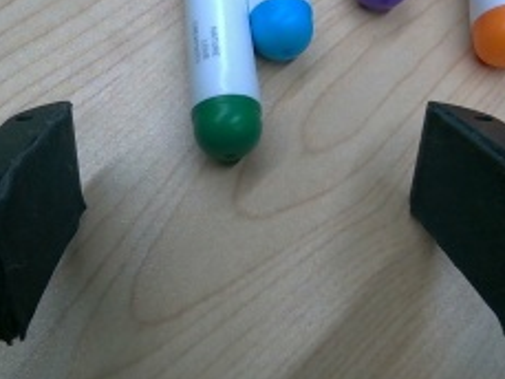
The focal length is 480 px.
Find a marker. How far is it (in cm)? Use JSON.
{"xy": [223, 69], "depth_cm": 10.0}
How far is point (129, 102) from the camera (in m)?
0.113
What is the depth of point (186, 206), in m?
0.103
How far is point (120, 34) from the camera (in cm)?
12.1
